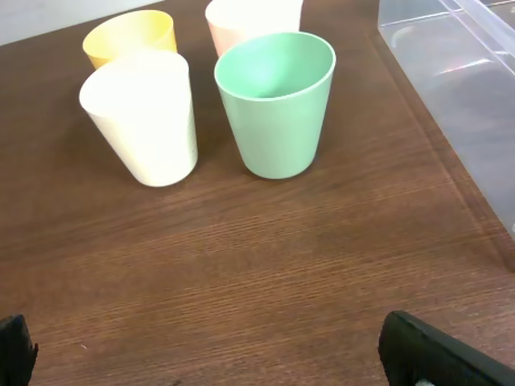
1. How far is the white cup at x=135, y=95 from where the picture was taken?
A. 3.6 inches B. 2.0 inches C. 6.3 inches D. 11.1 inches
D
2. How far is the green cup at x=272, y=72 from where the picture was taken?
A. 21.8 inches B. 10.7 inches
B
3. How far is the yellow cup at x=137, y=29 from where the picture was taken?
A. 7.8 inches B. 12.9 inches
B
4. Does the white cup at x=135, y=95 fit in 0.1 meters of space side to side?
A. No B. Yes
B
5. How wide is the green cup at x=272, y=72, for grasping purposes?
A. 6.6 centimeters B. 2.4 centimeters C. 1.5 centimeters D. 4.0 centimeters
A
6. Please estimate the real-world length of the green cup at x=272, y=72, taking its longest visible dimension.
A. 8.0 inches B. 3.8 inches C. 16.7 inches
B
